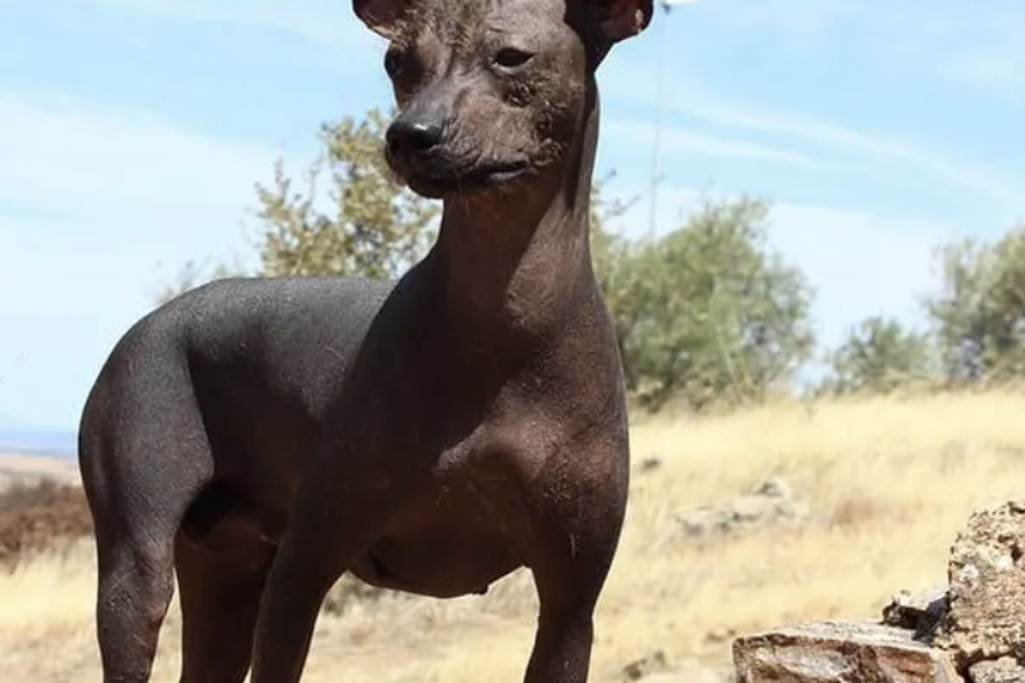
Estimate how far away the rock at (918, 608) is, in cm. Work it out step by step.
Opposite edges: (881, 611), (946, 611)
True size ~ 16.0 cm
Size in pixels = 946 - 881 = 65 px
Focal length ~ 2030 px
Distance = focal length * true size / size in pixels = 2030 * 16.0 / 65 = 499.7 cm
